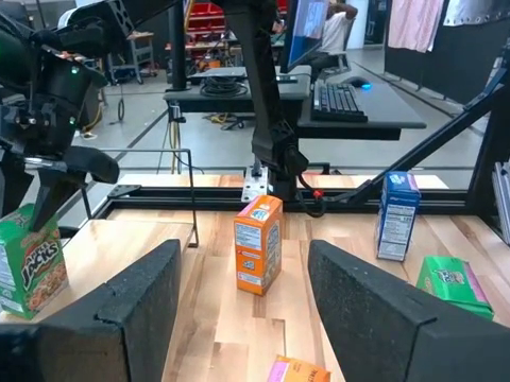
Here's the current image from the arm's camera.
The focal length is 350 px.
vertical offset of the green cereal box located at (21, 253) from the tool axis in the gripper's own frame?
down 14.5 centimeters
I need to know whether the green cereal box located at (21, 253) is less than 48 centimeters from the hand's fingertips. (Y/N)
Y
